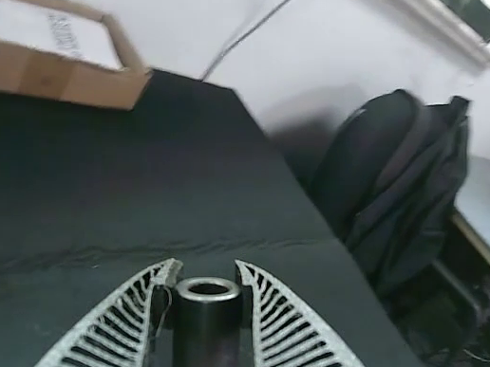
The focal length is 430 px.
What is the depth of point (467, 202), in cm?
106.2
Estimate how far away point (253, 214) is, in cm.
50.4
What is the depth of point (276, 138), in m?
0.882
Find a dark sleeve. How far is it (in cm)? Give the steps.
Pixel: (205, 359)
Endpoints: (173, 349), (238, 352)
Apparent size = sqrt((238 - 173)^2 + (352 - 349)^2) = 65 px
Physical size: about 1.8 cm
Distance = focal length * physical size / apparent size = 430 * 1.8 / 65 = 11.9 cm
